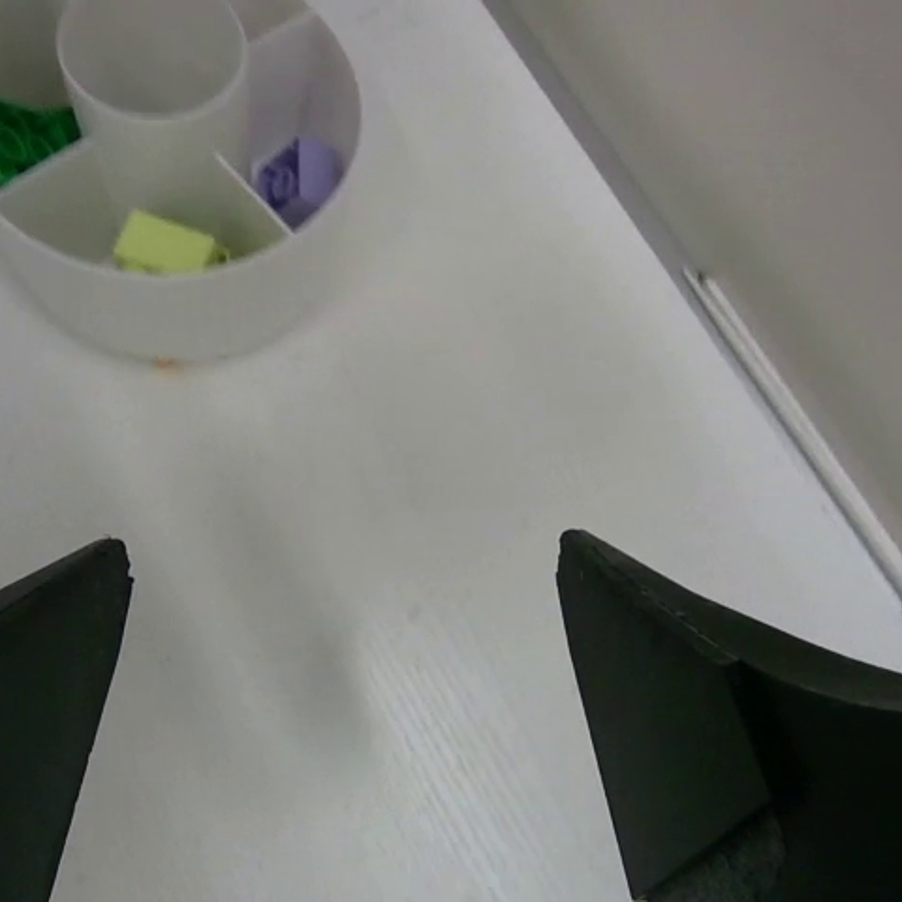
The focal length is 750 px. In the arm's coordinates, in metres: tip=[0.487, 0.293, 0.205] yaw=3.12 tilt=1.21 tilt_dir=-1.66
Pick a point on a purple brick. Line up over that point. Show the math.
Purple brick: pixel (295, 183)
Where the gripper would land: (286, 637)
Error right in the picture ≈ -0.005 m
Error up in the picture ≈ 0.180 m
Picture right, in the arm's axes = (cos(yaw), sin(yaw)) = (cos(3.12), sin(3.12)) = (-1.000, 0.022)
Picture up, in the arm's axes = (-sin(yaw), cos(yaw)) = (-0.022, -1.000)
Move = error right × picture right + error up × picture up = -0.005 × (-1.000, 0.022) + 0.180 × (-0.022, -1.000) = (0.001, -0.180) m
Goal = tip + move = (0.487, 0.293) + (0.001, -0.180) = (0.488, 0.113) m
Length of the move = √(0.001² + (-0.180)²) = 0.180 m
Lined up already (within 0.02 m)? 0.180 ≥ 0.02, so no
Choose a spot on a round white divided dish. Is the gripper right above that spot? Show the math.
Round white divided dish: pixel (186, 93)
Where the gripper would land: (286, 637)
Error right in the picture ≈ -0.049 m
Error up in the picture ≈ 0.194 m
Picture right, in the arm's axes = (cos(yaw), sin(yaw)) = (cos(3.12), sin(3.12)) = (-1.000, 0.022)
Picture up, in the arm's axes = (-sin(yaw), cos(yaw)) = (-0.022, -1.000)
Move = error right × picture right + error up × picture up = -0.049 × (-1.000, 0.022) + 0.194 × (-0.022, -1.000) = (0.045, -0.195) m
Goal = tip + move = (0.487, 0.293) + (0.045, -0.195) = (0.532, 0.098) m
Length of the move = √(0.045² + (-0.195)²) = 0.200 m
Lined up (within 0.02 m)? 0.200 ≥ 0.02, so no
